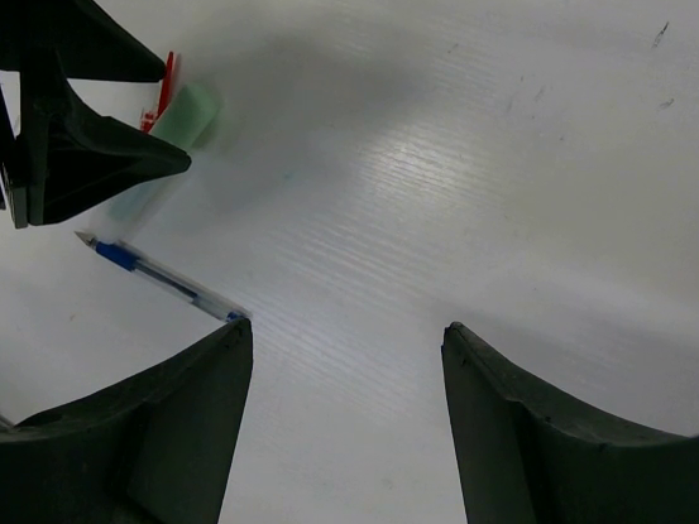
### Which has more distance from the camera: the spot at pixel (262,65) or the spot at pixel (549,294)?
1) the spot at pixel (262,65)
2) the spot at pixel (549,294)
1)

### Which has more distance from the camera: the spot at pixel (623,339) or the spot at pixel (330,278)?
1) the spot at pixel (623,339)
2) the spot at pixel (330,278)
2)

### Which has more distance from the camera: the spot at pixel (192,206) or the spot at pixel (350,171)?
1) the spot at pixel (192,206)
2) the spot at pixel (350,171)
1)

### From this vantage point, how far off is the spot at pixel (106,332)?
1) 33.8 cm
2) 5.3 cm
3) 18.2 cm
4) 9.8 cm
1)

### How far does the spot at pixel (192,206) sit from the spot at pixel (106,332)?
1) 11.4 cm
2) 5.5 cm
1)

